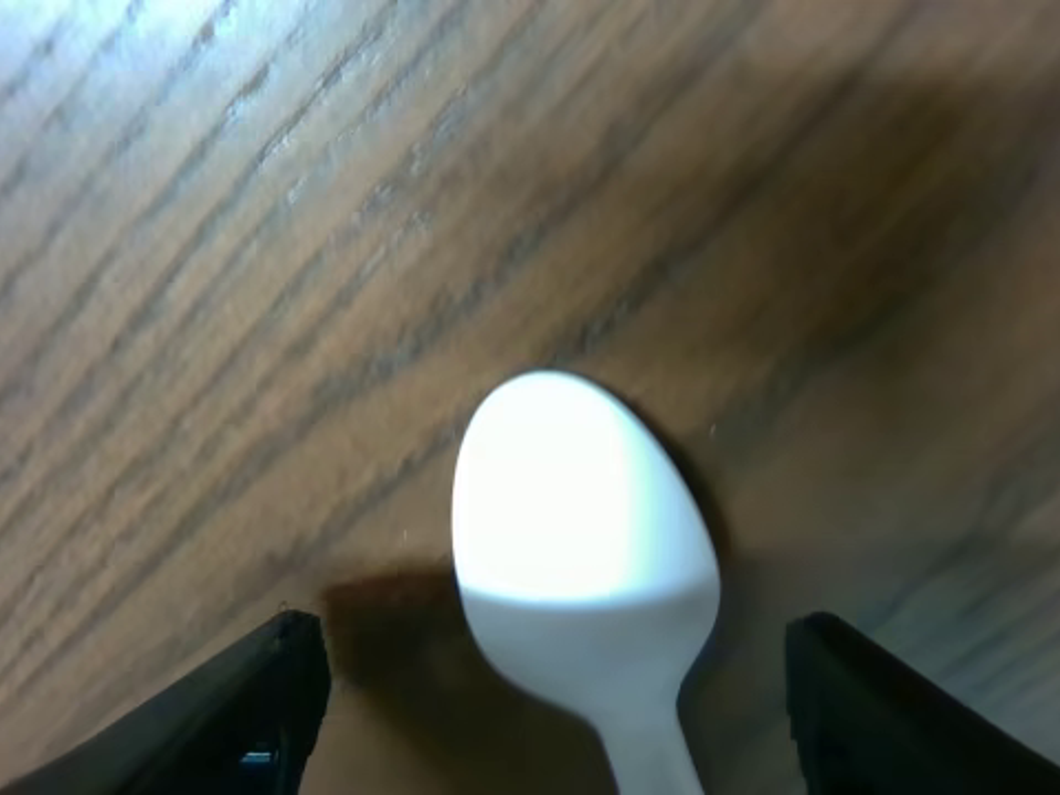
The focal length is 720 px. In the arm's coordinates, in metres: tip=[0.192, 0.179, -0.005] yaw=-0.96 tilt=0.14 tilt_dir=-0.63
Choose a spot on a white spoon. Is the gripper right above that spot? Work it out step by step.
White spoon: pixel (586, 555)
Where the gripper would land: (536, 643)
Gap right in the picture ≈ 0.006 m
Gap up in the picture ≈ 0.014 m
Picture right, in the arm's axes = (cos(yaw), sin(yaw)) = (cos(-0.96), sin(-0.96)) = (0.574, -0.819)
Picture up, in the arm's axes = (-sin(yaw), cos(yaw)) = (0.819, 0.574)
Move = gap right × picture right + gap up × picture up = 0.006 × (0.574, -0.819) + 0.014 × (0.819, 0.574) = (0.015, 0.003) m
New position = tip + move = (0.192, 0.179) + (0.015, 0.003) = (0.207, 0.182) m
Distance to move = √(0.015² + 0.003²) = 0.015 m
Lined up (within 0.02 m)? 0.015 < 0.02, so yes
